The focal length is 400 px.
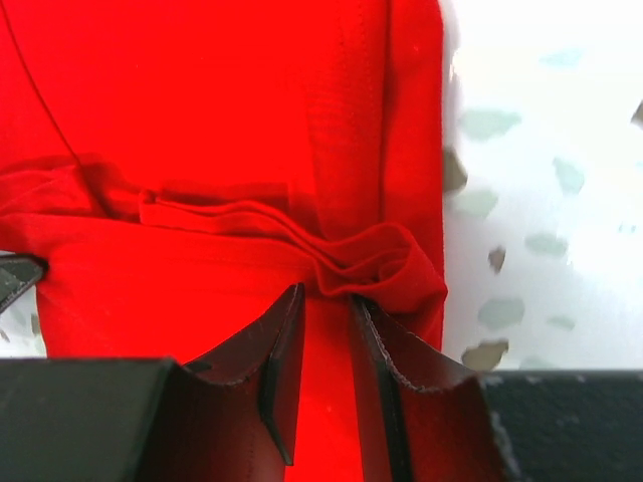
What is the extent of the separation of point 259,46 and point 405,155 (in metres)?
0.062

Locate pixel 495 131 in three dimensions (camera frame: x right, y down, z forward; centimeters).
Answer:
(4.9, -3.4, 11.5)

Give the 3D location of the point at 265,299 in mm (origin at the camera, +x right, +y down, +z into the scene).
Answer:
(-26, 22, 163)

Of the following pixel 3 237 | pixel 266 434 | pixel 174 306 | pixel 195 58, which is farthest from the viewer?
pixel 3 237

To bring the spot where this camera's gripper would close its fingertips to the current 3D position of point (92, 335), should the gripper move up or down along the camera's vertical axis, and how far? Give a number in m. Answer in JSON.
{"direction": "down", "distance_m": 0.032}

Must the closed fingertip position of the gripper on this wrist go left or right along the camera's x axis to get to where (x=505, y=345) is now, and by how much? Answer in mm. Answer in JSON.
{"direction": "right", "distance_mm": 63}

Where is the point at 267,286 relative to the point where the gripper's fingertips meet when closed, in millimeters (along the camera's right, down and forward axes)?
(-24, -2, 12)

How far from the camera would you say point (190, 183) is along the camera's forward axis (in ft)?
0.538

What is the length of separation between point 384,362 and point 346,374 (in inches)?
3.44

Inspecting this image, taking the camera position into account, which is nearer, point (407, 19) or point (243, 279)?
point (407, 19)

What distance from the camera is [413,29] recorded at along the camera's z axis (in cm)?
11.3

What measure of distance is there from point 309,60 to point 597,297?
11.6cm

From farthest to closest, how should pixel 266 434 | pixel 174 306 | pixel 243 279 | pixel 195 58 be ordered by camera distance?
pixel 174 306 → pixel 243 279 → pixel 195 58 → pixel 266 434

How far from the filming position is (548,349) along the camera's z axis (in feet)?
0.430

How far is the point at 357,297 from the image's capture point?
129mm

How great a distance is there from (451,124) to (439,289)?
0.052m

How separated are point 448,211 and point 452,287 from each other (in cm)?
2.7

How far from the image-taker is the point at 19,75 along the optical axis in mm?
188

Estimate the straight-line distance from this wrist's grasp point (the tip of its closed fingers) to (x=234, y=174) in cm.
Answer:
5.9

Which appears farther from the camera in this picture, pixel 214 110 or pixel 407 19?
pixel 214 110

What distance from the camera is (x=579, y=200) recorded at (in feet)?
0.370

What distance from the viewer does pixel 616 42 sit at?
9.8 centimetres

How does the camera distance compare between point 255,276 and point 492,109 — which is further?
point 255,276

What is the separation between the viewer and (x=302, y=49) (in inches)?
4.98

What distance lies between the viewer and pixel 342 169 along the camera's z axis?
0.132 m

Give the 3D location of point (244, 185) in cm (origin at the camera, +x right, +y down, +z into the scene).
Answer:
(-3.3, -2.4, 15.3)
